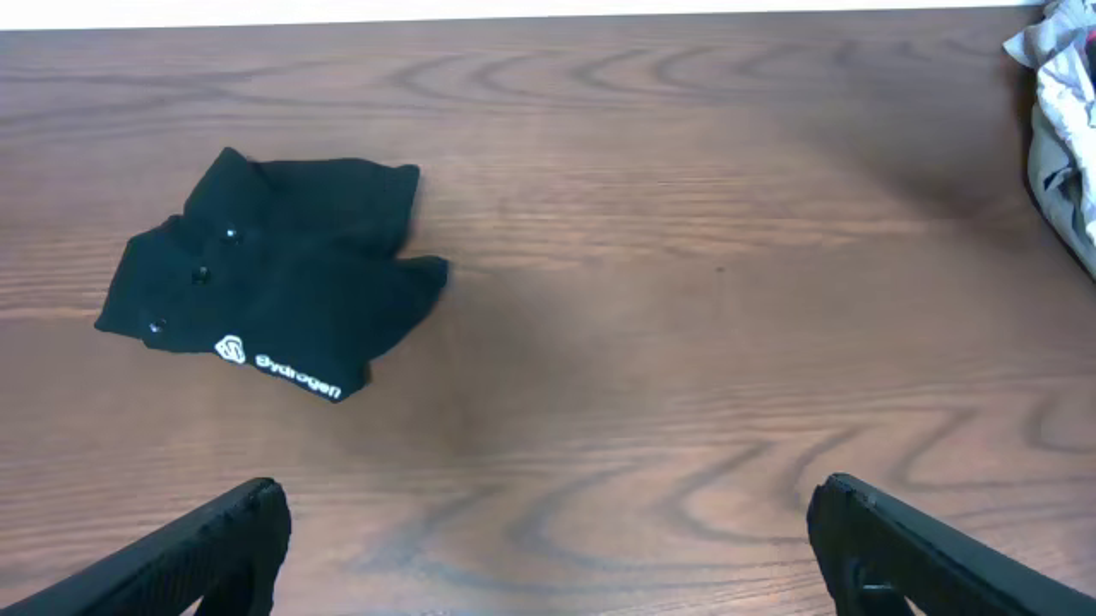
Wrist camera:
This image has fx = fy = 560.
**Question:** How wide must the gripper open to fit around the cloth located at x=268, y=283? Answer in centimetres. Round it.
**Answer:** 21 cm

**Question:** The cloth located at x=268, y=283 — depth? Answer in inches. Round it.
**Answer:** 16 in

